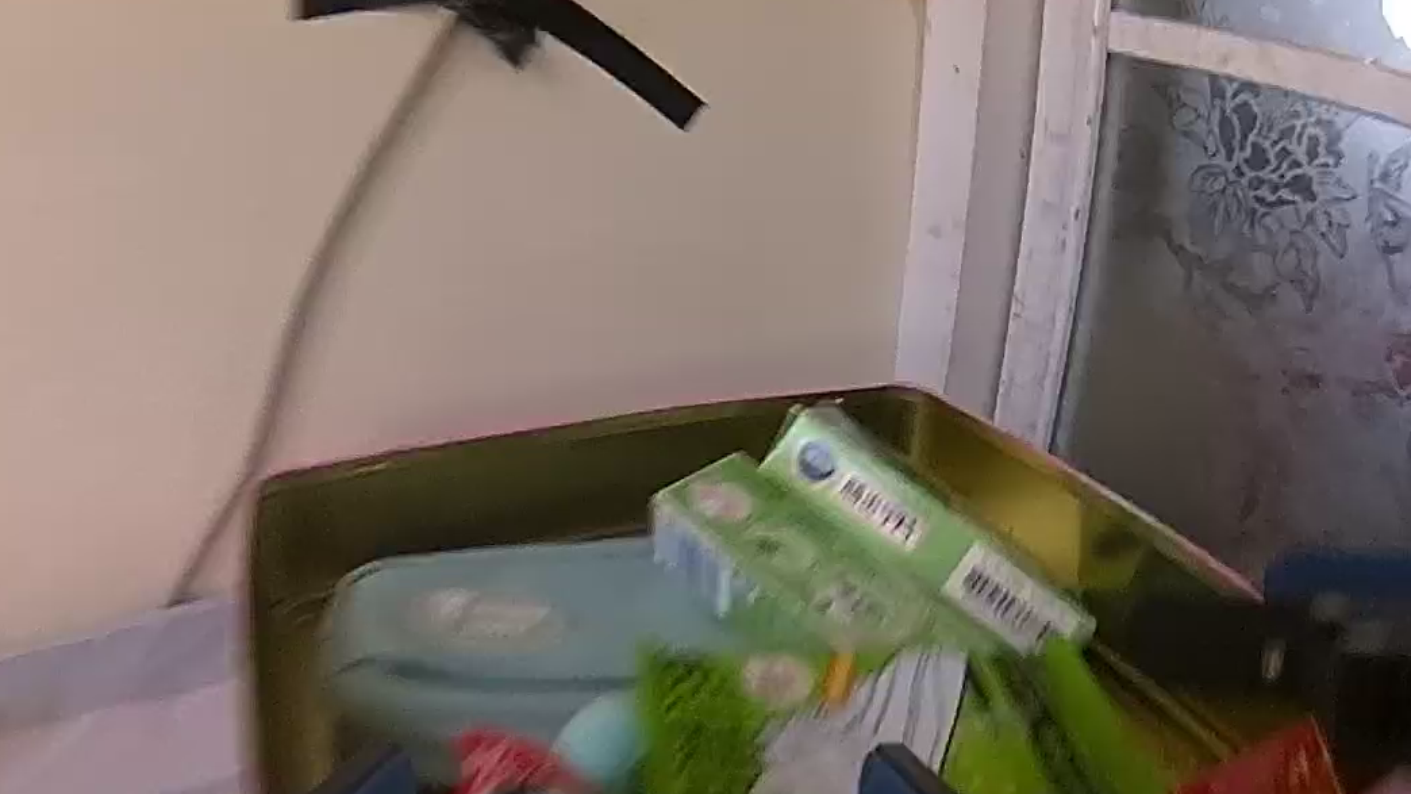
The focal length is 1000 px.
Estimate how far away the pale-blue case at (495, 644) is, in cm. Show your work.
Real span ≈ 13.1 cm
Edge pixels: (329, 675), (699, 607)
Span in the image = √((699 - 329)² + (675 - 607)²) = 376 px
Depth = focal length × real span / span in the image = 1000 × 13.1 / 376 = 34.8 cm
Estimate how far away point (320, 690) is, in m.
0.310
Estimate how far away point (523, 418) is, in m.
0.479
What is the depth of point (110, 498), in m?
0.389
